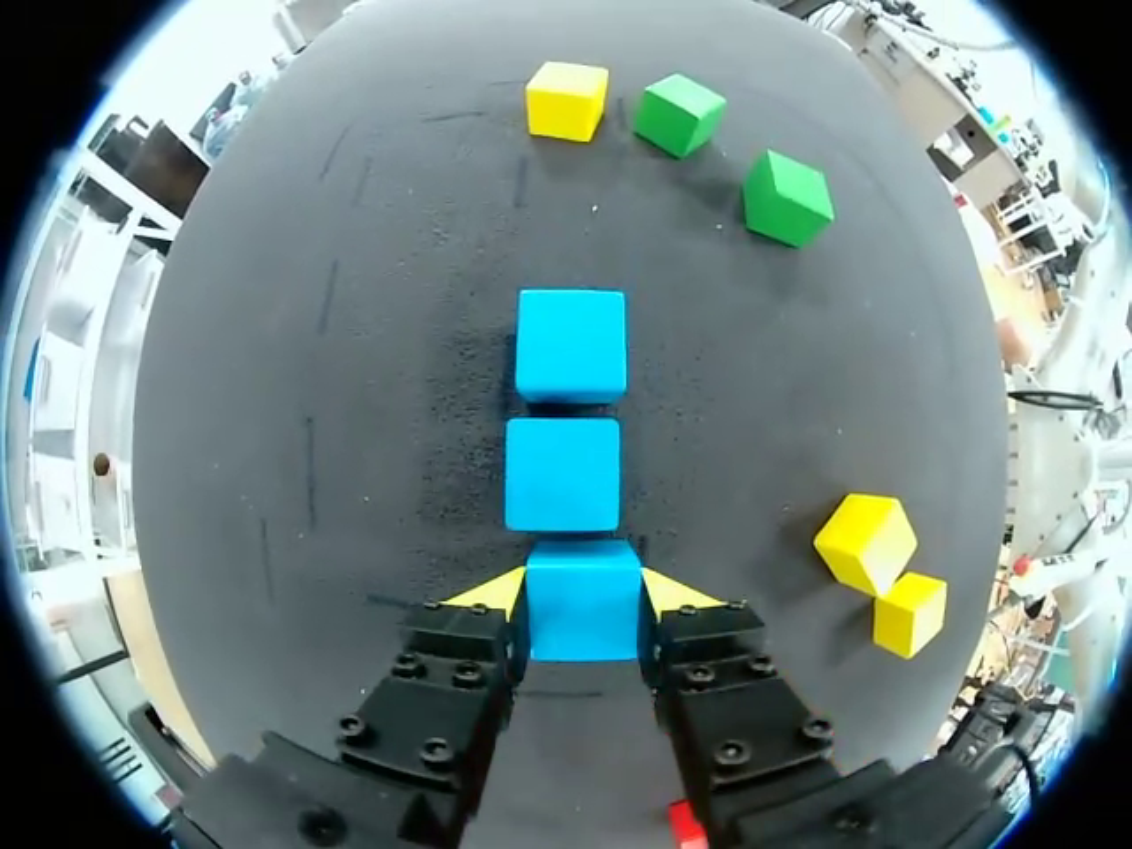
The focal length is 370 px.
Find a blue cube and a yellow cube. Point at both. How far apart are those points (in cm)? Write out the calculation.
Blue cube: pixel (572, 358), depth ≈ 9.9 cm
Yellow cube: pixel (575, 114), depth ≈ 11.9 cm
Gap across the image ≈ 12.0 cm
Depth gap = 11.9 - 9.9 = 2.0 cm
Total distance = sqrt(gap across the image^2 + depth gap^2) = sqrt(12.0^2 + 2.0^2) = 12.2 cm
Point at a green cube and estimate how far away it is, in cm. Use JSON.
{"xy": [787, 204], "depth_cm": 11.2}
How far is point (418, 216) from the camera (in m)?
0.131
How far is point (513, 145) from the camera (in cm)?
13.6
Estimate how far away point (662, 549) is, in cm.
12.6
